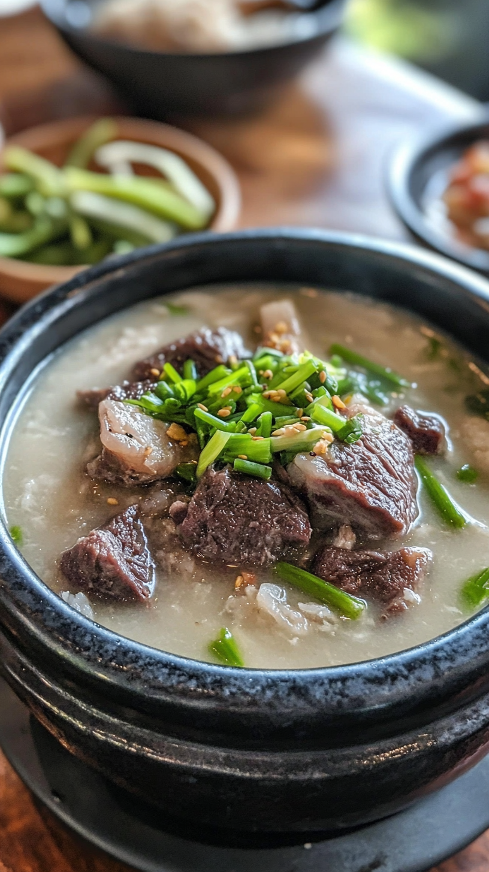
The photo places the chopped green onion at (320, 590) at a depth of 31.9 centimeters.
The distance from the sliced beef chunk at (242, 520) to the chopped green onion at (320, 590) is 3.0 centimeters.
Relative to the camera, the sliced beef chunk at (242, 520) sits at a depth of 32.5 centimeters.
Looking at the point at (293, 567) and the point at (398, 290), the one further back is the point at (398, 290).
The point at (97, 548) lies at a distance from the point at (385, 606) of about 8.2 centimeters.
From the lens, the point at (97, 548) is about 31.5 centimeters away.
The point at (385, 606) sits 31.9 centimeters from the camera.
